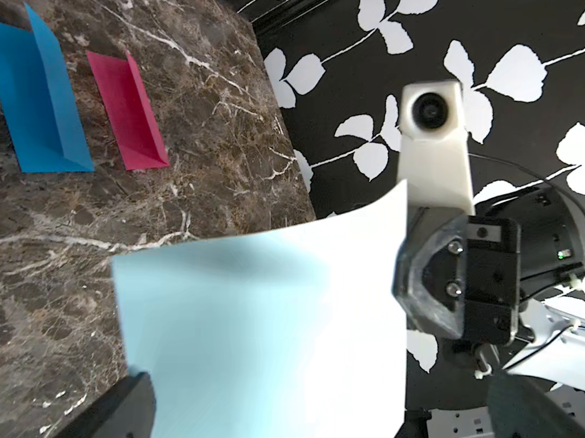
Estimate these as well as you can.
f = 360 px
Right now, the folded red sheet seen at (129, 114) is 37 cm from the gripper tips.
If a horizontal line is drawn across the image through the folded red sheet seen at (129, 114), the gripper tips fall below it.
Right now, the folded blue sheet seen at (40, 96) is 33 cm from the gripper tips.
